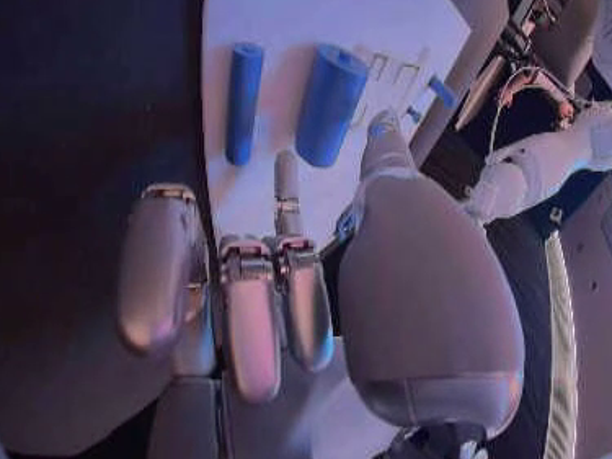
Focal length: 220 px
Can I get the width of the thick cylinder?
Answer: 0.033 metres.
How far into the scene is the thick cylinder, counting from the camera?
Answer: 0.123 metres.
